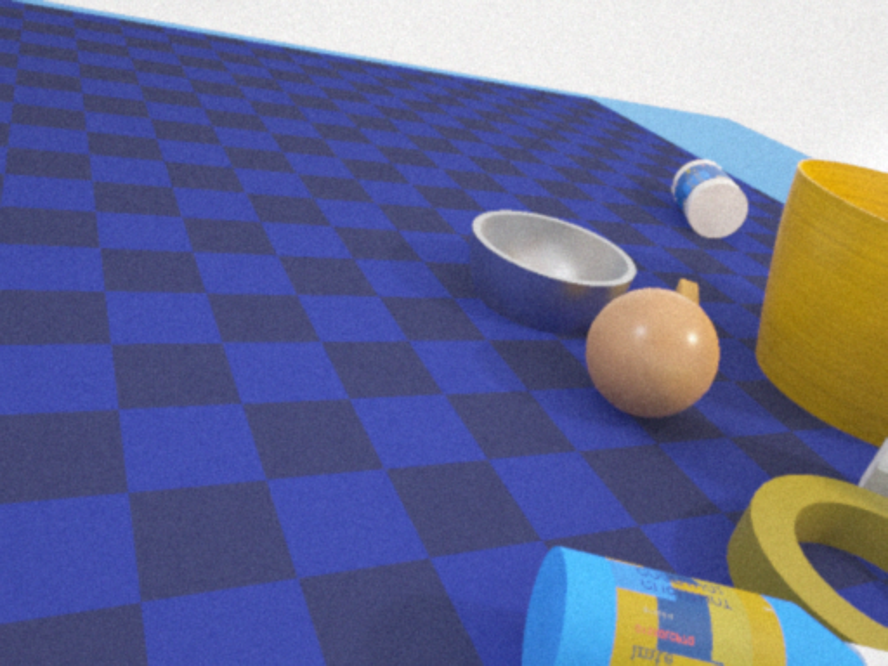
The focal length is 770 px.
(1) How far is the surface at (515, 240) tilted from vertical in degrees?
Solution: 15
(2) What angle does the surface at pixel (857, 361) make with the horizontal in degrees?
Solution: 76
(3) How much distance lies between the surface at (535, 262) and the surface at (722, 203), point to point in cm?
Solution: 27
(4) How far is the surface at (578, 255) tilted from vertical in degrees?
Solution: 14
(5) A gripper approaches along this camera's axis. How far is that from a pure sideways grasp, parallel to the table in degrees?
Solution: 28
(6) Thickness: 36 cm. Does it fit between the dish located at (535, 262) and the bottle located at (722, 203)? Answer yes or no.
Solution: no
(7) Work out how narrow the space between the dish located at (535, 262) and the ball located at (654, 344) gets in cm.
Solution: 3
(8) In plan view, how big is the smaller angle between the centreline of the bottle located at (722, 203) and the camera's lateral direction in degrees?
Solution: 86
